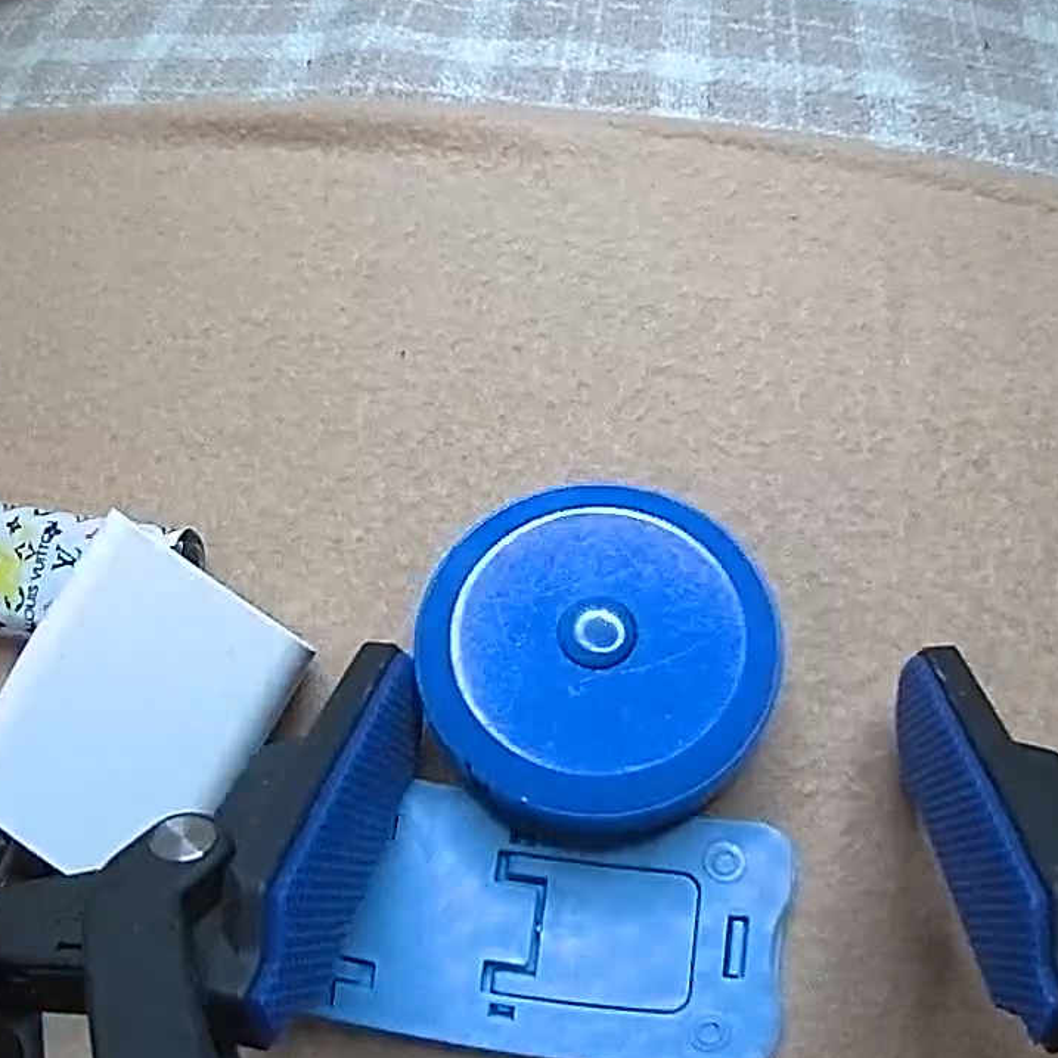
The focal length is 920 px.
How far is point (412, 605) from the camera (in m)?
0.135
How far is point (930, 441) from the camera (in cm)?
15.1
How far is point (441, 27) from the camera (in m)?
0.205
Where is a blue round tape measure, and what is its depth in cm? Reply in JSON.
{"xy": [596, 641], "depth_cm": 11.4}
